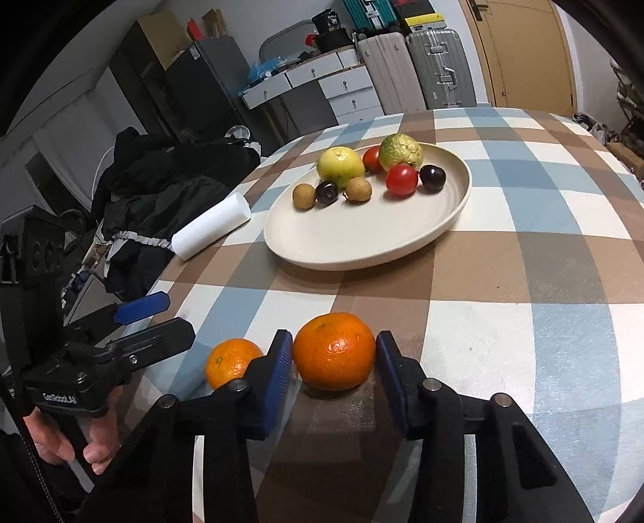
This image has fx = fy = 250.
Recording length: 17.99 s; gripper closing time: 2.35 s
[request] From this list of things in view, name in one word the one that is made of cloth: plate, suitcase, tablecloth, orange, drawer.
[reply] Tablecloth
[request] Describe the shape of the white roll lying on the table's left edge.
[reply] A long cylinder
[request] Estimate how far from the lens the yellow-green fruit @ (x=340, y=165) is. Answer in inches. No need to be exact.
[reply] 9in.
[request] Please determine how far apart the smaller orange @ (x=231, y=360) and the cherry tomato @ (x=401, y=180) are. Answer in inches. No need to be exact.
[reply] 7in.
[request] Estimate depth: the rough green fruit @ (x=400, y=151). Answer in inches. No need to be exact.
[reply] 8in.
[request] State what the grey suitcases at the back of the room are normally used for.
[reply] They are normally used for carrying clothes and belongings when travelling.
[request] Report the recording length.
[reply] The recording length is 17.99 s.
